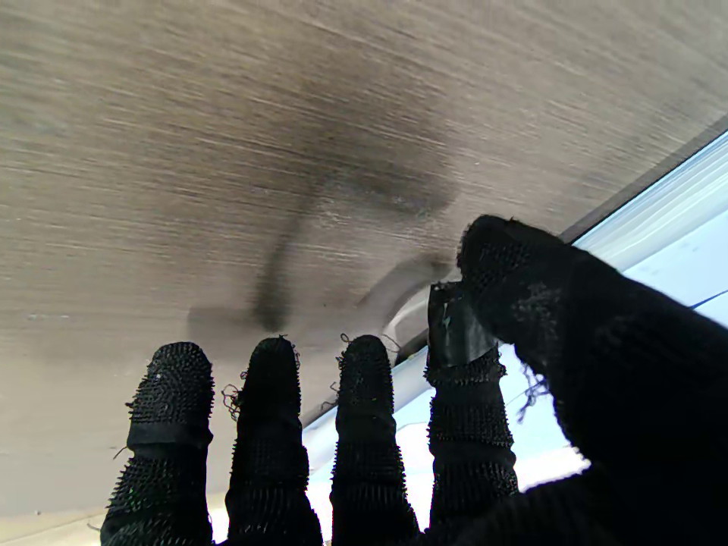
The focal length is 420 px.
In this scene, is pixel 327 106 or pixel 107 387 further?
pixel 107 387

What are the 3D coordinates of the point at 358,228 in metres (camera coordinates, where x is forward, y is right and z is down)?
(0.111, -0.002, -0.012)

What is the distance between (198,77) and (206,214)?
34 mm

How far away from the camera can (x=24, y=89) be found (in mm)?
66

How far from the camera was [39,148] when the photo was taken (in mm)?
75

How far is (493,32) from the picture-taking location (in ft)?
0.237

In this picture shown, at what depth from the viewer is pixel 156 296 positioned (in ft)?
0.395

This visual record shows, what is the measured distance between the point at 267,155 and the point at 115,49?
0.101 feet

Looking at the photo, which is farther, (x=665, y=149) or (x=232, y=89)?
(x=665, y=149)

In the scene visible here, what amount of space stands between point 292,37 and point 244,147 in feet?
0.079

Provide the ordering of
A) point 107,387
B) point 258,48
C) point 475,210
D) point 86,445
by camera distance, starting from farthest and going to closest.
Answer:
point 86,445
point 107,387
point 475,210
point 258,48

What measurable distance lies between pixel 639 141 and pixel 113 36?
0.114 metres

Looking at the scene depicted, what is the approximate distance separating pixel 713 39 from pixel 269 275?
0.379 feet

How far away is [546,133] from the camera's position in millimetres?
95

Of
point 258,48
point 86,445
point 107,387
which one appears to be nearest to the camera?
point 258,48

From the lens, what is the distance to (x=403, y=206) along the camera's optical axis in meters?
0.107

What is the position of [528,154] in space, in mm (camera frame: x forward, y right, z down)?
(99, 40, -28)

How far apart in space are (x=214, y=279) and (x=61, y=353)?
6.6 cm

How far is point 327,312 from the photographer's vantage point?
0.480 feet

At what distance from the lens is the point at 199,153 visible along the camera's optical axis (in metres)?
0.082

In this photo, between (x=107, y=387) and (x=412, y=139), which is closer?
(x=412, y=139)

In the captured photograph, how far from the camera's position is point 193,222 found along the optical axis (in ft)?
0.322

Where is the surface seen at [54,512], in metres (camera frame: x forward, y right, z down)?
(0.362, -0.275, 0.212)
